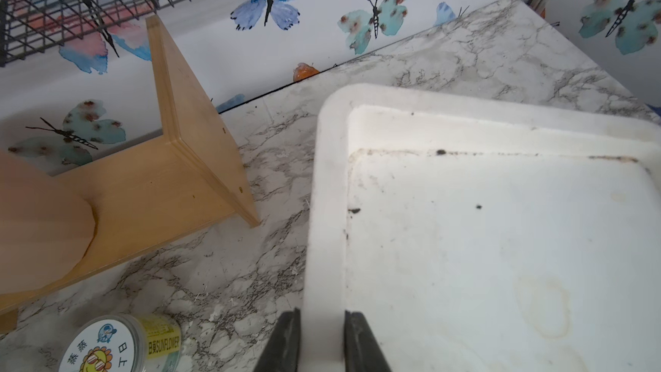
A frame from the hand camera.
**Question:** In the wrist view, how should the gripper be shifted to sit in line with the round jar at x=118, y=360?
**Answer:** Left 19.3 cm, then down 17.1 cm

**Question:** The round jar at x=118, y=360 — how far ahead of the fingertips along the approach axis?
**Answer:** 8.3 cm

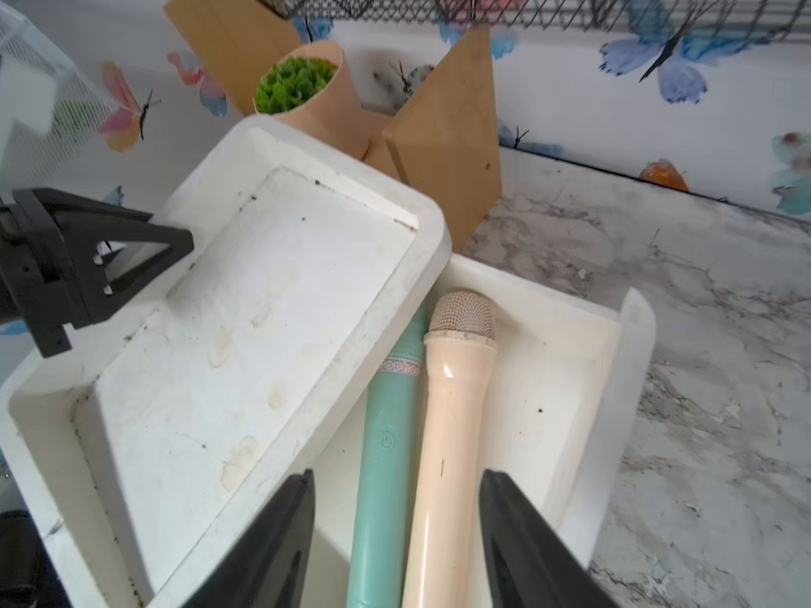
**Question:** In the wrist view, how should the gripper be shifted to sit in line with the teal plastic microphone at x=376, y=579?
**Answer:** Left 0.7 cm, then down 12.7 cm

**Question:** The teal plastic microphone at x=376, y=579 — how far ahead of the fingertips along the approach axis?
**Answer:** 4.3 cm

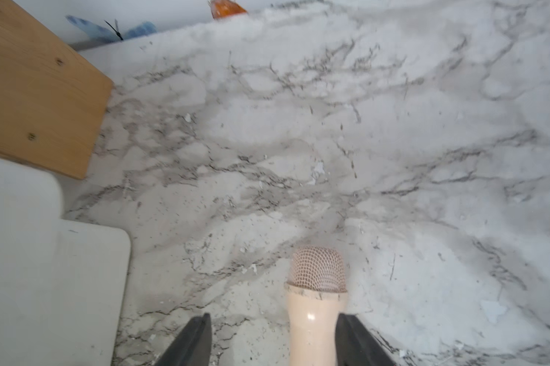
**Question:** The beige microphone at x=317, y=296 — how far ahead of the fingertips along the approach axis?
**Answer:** 6.3 cm

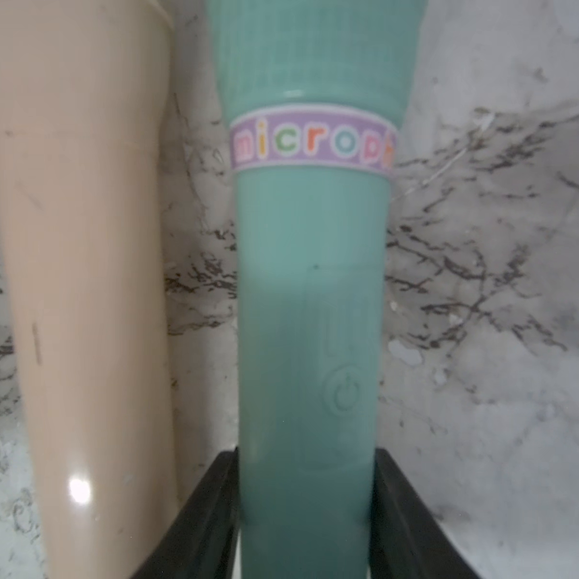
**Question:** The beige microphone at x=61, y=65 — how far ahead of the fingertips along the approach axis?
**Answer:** 1.2 cm

